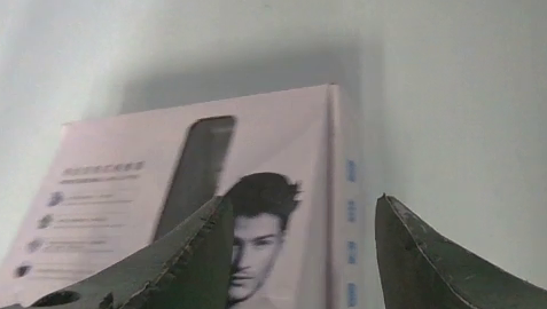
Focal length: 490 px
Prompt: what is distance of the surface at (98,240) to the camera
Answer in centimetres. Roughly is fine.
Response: About 36 centimetres.

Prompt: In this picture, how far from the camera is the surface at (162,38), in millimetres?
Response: About 523 millimetres.

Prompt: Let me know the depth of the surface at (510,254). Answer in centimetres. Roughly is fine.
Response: About 32 centimetres.

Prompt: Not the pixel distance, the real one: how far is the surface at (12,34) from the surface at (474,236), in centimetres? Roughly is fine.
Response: About 60 centimetres.

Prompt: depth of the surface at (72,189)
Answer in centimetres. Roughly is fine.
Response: About 41 centimetres.

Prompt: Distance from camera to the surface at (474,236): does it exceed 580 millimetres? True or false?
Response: False.

